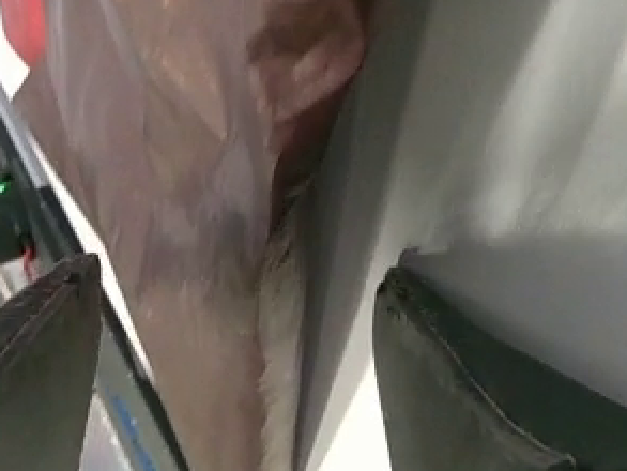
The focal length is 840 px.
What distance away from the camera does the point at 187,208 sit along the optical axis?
169mm

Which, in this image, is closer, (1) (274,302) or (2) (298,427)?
(1) (274,302)

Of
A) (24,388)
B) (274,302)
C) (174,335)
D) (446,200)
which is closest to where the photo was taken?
(24,388)

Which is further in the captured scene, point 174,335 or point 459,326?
point 174,335

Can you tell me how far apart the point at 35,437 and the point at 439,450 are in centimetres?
5.0

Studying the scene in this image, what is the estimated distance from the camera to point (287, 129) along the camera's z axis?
0.126 m

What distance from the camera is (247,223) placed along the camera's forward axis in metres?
0.149

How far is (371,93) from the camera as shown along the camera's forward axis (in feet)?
0.458

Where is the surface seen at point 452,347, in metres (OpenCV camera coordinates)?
(0.017, 0.013, 0.104)

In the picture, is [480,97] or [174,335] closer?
[480,97]

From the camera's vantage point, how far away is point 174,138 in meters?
0.159

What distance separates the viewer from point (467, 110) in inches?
4.69

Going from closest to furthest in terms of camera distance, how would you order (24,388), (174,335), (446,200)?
(24,388) → (446,200) → (174,335)

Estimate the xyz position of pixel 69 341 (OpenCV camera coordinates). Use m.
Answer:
(-0.036, 0.016, 0.124)

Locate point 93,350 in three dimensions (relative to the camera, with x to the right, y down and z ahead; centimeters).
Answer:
(-3.8, 2.0, 14.4)

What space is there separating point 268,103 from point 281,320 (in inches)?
2.41

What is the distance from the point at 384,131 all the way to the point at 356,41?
0.028 m

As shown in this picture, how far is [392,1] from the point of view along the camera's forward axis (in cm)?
12.6

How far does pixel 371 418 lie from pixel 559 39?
106 mm

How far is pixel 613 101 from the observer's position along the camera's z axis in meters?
0.095

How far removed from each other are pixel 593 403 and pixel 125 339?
0.376m

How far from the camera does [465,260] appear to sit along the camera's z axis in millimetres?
132

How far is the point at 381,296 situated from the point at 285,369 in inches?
2.15
